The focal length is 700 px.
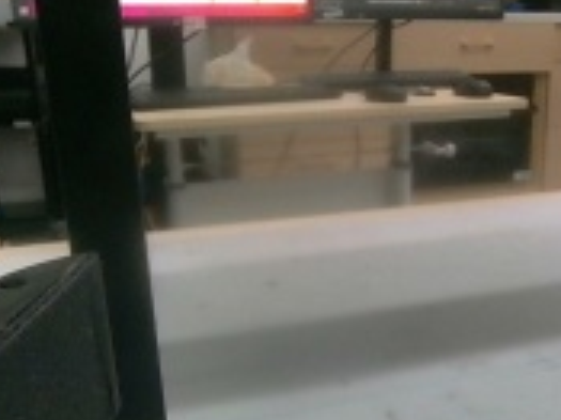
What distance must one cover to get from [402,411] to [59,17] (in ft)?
0.47

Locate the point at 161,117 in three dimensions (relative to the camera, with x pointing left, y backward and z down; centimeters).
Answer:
(20.2, -127.1, -16.3)

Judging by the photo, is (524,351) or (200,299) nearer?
(524,351)

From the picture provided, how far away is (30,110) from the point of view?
105.33 inches

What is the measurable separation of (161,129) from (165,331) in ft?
3.25

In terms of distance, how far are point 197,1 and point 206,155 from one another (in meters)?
0.56

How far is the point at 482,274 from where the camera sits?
32.2 centimetres

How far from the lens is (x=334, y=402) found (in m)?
0.22

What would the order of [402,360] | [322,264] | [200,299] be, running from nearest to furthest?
[402,360], [200,299], [322,264]

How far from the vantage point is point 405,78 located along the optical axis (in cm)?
162.5

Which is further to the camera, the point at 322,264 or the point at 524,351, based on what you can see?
the point at 322,264

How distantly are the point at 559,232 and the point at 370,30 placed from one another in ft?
4.92

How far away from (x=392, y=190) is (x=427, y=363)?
1553mm

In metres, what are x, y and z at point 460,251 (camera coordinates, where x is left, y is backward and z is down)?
(-0.094, -0.356, 0.022)

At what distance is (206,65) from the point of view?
1744mm

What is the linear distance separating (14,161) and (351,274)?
259.7 cm

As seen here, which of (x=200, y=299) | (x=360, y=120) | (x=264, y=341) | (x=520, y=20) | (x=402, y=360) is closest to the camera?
(x=402, y=360)

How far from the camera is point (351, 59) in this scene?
1.81 meters

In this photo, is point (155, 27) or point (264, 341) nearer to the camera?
point (264, 341)

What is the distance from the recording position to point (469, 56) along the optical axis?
183.1 cm

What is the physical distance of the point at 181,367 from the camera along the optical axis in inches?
9.87

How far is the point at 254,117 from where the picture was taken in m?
1.25

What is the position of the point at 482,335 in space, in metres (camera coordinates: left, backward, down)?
(-0.078, -0.258, 0.048)
